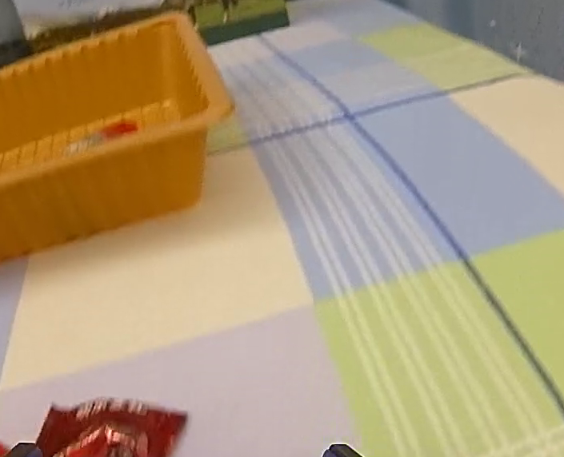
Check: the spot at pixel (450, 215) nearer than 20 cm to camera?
No.
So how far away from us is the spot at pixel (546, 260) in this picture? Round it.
26 cm.
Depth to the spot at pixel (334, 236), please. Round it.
30 cm.
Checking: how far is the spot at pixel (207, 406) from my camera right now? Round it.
22 cm.
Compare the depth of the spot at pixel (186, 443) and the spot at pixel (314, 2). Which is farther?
The spot at pixel (314, 2).
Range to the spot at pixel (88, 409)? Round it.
21 cm.
